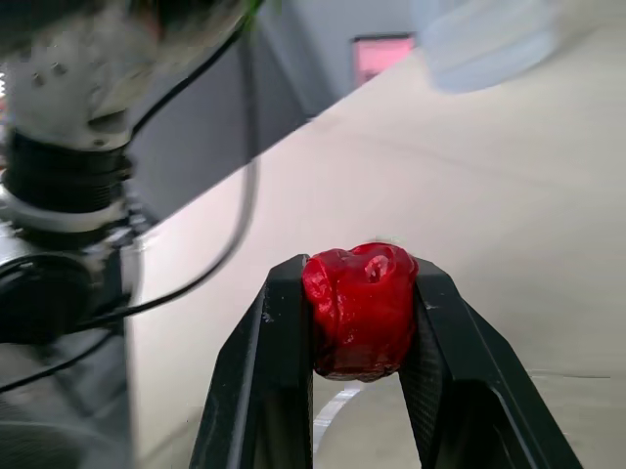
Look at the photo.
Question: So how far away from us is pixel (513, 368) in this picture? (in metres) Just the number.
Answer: 0.060

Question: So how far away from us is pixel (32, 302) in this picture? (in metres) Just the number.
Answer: 0.223

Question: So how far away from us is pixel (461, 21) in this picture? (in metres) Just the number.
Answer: 0.457

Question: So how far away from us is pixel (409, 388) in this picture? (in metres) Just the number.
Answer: 0.073

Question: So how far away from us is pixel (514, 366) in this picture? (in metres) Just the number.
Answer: 0.060

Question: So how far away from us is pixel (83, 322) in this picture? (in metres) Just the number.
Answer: 0.254

